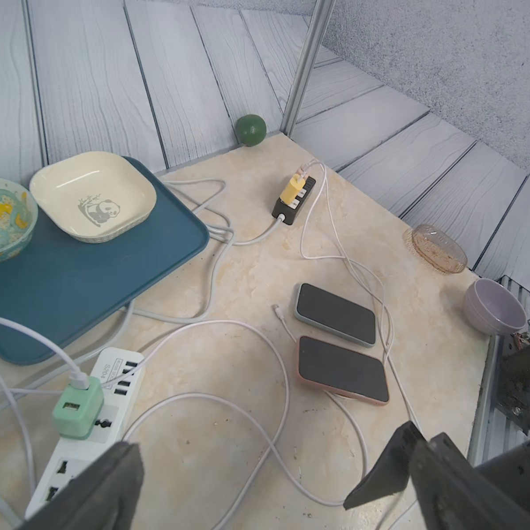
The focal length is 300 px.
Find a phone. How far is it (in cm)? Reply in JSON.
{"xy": [333, 369], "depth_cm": 42.6}
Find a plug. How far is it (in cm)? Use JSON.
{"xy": [74, 413], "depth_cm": 25.1}
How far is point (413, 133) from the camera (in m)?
0.720
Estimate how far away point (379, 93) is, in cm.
72.0
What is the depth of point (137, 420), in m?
0.326
